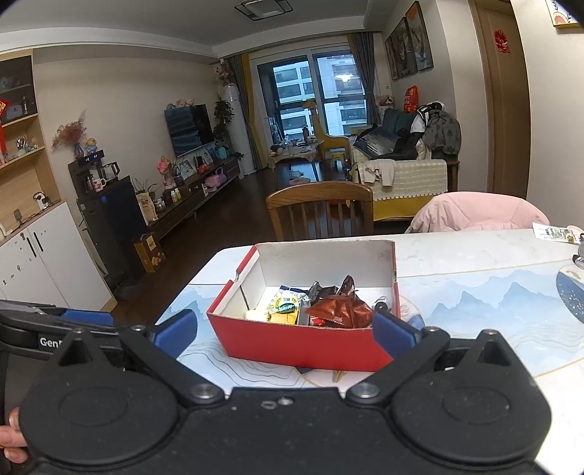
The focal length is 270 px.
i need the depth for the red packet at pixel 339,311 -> 1.2 feet
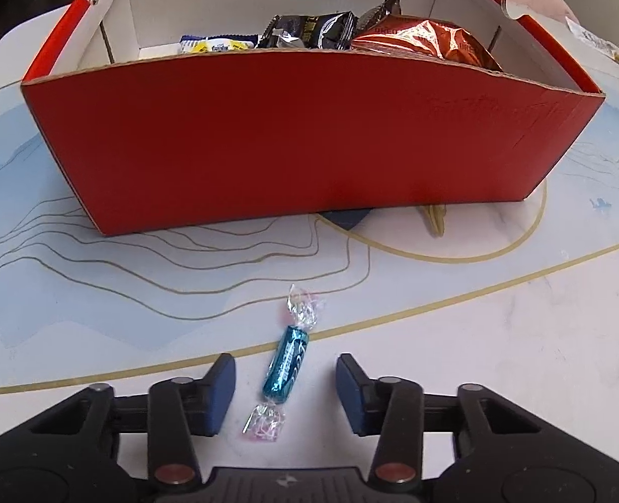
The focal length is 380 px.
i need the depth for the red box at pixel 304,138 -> 0.5 feet
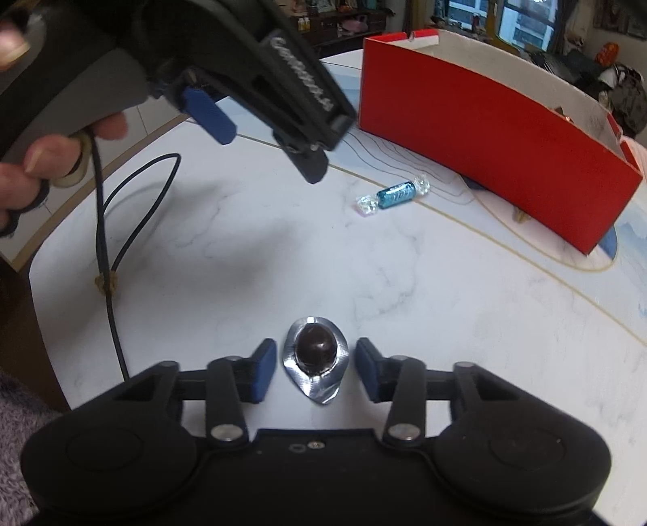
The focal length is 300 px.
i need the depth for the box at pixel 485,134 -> 0.7 feet
